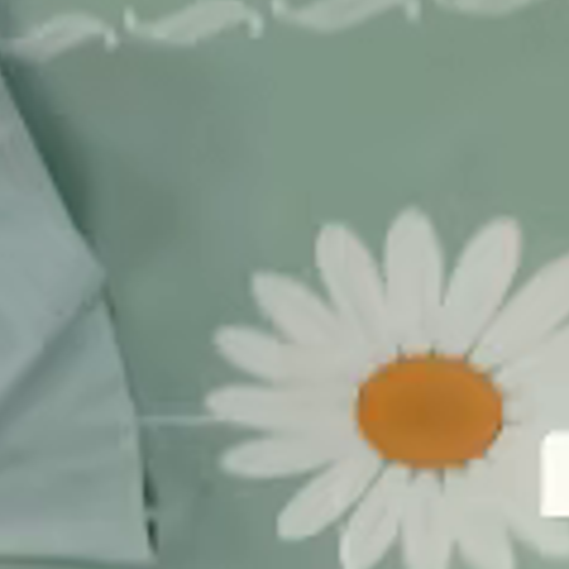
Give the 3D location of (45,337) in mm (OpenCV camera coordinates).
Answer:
(-68, 15, 309)

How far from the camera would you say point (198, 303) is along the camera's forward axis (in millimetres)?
301

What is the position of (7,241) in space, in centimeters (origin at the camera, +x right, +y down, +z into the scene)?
(-7.6, -1.2, 29.8)

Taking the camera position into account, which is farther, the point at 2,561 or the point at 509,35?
the point at 2,561

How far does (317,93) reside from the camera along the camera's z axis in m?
0.275

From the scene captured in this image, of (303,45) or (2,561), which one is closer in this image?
(303,45)

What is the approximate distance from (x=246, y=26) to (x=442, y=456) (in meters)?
0.129

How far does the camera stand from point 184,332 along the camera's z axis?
1.001 feet

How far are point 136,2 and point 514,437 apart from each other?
15.2 cm

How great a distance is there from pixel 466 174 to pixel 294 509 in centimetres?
11.2

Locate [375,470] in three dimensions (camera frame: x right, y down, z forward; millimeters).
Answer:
(26, 54, 318)

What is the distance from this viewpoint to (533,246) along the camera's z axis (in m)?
0.286

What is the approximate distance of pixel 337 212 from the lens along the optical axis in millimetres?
287

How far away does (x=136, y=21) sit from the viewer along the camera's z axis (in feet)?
0.892

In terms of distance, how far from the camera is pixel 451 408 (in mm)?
306

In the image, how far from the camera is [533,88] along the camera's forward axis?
0.271 meters

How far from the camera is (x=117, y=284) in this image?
30.1 cm

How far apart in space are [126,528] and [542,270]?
14.6 cm

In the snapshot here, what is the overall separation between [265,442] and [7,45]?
5.14 inches

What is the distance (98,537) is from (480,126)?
16.9cm
